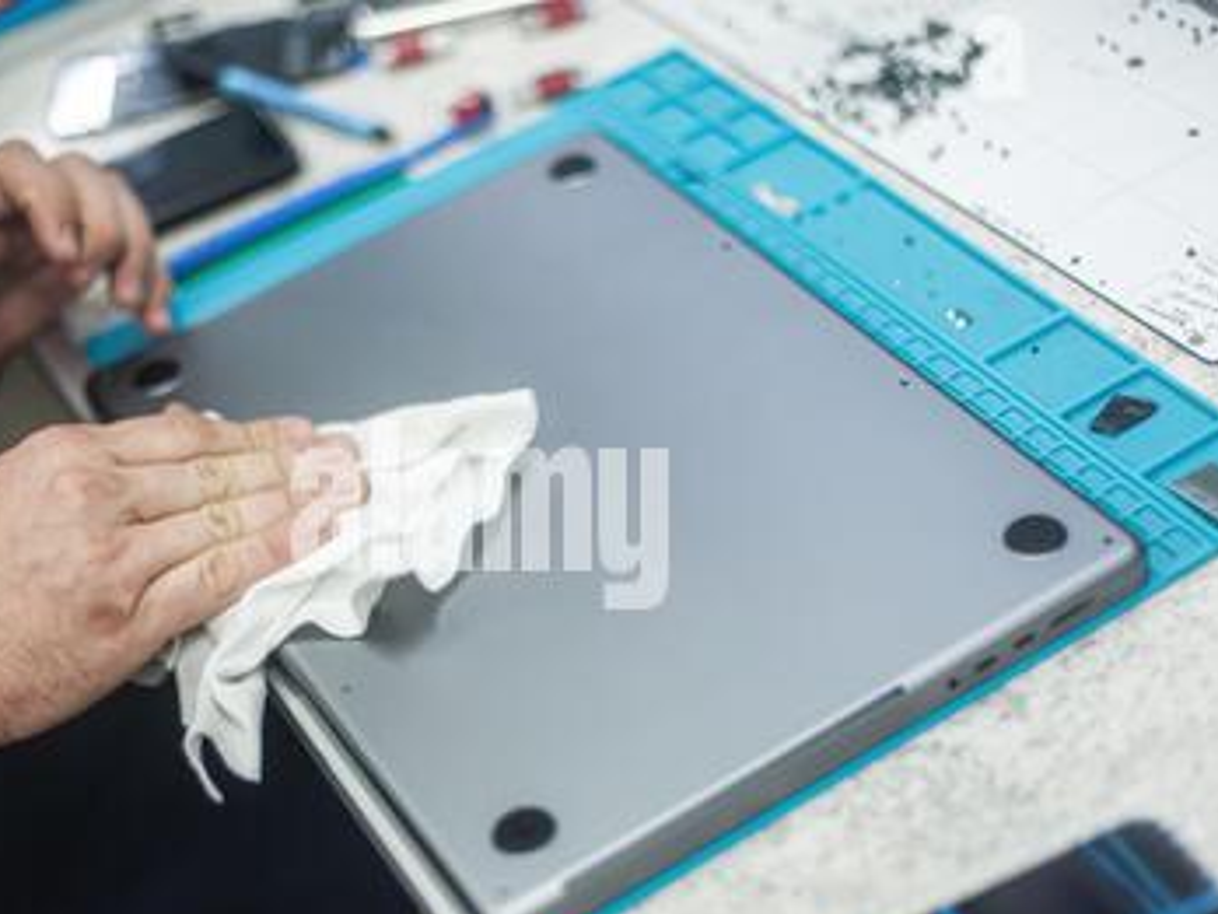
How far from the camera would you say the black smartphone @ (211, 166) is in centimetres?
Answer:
96.7
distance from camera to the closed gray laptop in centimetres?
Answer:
74.8
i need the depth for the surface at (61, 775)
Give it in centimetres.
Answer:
102.6
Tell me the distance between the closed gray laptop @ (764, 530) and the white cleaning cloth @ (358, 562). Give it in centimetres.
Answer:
13.8
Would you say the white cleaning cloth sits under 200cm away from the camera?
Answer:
yep
